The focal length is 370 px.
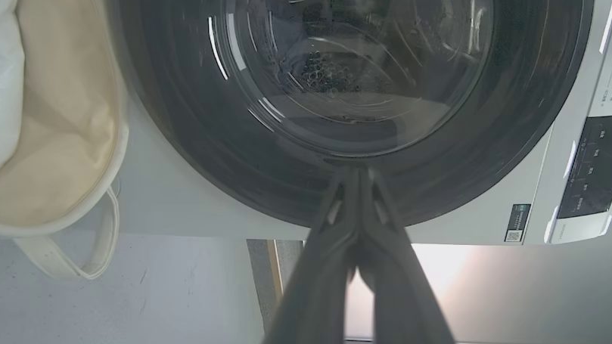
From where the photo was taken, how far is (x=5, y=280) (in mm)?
596

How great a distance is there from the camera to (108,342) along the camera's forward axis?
821 mm

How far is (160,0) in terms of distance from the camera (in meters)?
0.391

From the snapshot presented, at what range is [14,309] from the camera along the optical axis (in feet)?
2.019

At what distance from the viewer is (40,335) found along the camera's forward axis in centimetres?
66.2
